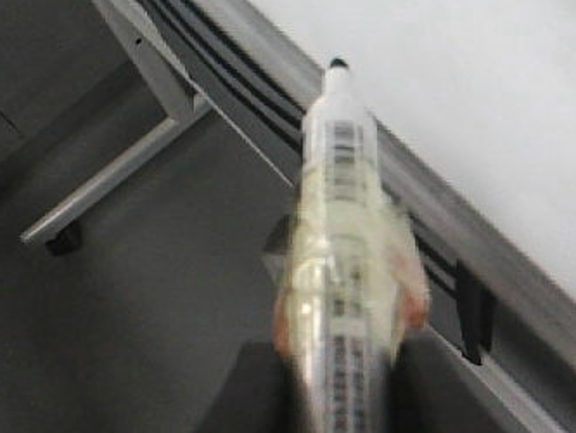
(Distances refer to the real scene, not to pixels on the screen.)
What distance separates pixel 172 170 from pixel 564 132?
1.085 meters

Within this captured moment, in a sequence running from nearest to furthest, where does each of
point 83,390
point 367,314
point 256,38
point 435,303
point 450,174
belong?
point 367,314
point 450,174
point 256,38
point 435,303
point 83,390

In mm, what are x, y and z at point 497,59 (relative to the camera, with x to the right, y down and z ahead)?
(66, -50, 263)

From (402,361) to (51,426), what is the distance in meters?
1.181

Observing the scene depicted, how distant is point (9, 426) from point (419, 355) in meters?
1.212

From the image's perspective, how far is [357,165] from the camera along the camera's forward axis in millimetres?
134

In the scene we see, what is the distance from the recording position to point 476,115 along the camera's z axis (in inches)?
10.97

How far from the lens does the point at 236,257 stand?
1.231 meters

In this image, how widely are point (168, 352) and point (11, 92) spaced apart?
1.350ft

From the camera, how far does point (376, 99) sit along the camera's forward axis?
31.3 cm

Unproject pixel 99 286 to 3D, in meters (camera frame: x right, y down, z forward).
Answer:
(-0.274, 0.101, 1.268)

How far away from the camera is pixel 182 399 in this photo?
1.175 meters

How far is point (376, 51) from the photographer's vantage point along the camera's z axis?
11.95 inches

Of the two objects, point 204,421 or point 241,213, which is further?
point 241,213

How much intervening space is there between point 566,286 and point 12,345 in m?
1.111

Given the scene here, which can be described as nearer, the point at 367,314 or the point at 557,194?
the point at 367,314

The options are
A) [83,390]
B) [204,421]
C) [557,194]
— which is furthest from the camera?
[83,390]

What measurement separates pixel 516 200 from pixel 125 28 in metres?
0.837

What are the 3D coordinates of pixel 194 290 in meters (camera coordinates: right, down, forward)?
(-0.133, 0.104, 1.229)

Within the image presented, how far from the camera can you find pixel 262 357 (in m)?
0.107

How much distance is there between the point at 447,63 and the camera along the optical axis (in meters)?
0.280

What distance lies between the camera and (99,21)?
3.699 ft
